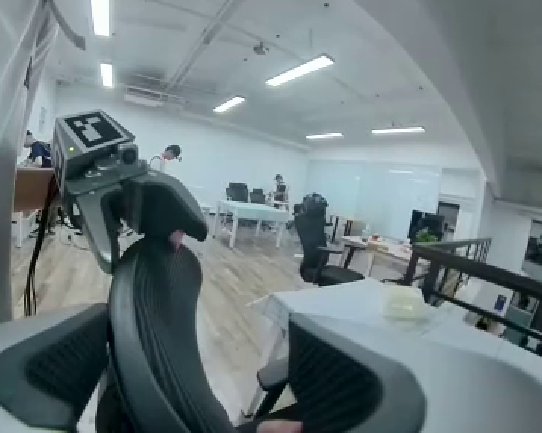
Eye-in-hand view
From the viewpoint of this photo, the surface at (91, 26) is 2158 millimetres away.
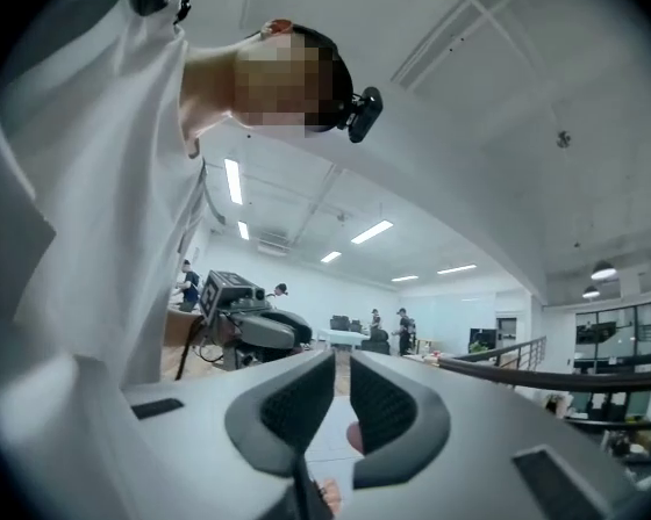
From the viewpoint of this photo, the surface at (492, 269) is 4140 millimetres away.
